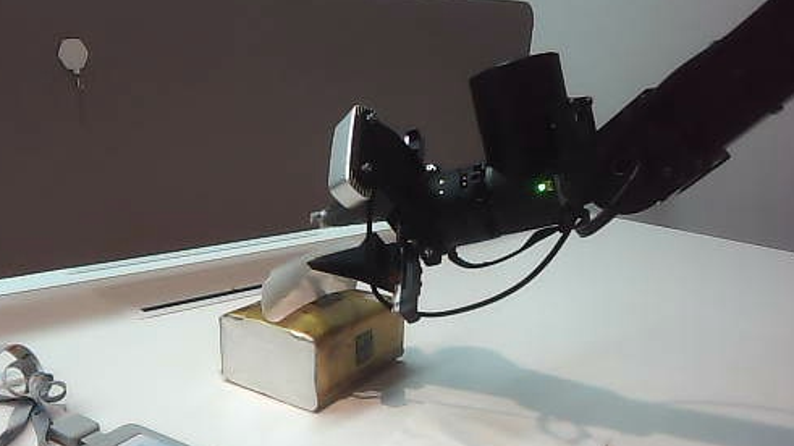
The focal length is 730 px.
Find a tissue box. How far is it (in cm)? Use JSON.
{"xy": [309, 357], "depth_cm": 54.8}
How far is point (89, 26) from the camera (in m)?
0.76
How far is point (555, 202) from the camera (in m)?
0.49
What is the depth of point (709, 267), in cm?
97.4
